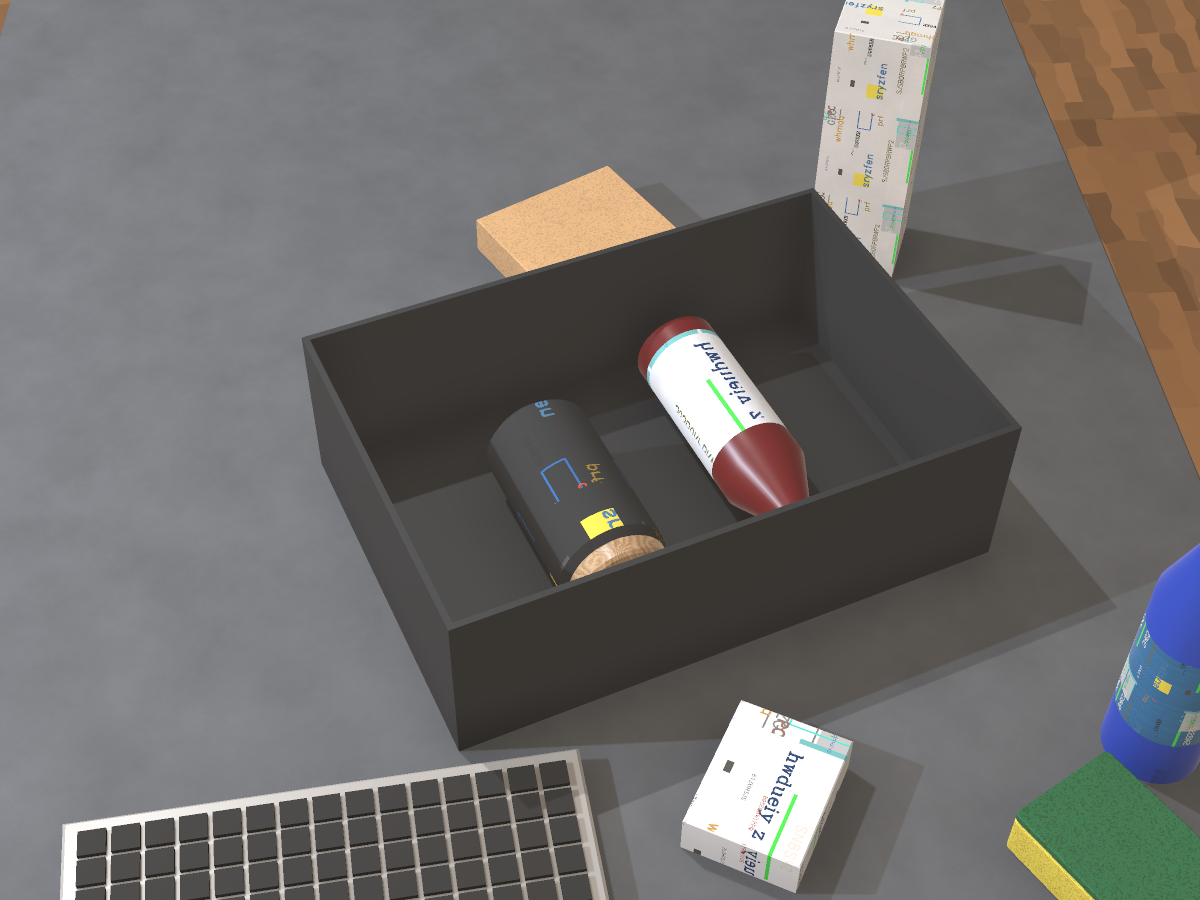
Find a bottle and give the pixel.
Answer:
[723,416]

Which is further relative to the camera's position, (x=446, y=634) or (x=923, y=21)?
(x=923, y=21)

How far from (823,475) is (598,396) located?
6.83 inches

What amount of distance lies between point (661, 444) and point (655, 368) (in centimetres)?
5.4

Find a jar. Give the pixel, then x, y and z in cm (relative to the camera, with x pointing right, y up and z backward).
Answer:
(569,491), at (-1.9, -2.6, -108.6)

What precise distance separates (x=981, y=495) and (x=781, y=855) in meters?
0.279

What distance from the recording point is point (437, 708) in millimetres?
1063

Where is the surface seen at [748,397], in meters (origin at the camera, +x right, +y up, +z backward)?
(0.100, 0.035, -1.164)

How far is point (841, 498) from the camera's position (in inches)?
40.67

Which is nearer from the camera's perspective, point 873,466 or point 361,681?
point 361,681

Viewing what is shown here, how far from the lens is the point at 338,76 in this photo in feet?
4.988

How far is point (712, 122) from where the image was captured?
1479 mm

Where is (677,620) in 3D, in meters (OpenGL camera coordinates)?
(0.047, -0.104, -1.047)

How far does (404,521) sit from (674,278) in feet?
0.846

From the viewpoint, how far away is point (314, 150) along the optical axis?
56.97 inches

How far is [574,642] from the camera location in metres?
1.015

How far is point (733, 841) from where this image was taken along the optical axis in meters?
0.969

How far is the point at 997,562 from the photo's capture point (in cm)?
114.7

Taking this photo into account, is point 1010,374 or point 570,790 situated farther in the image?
point 1010,374
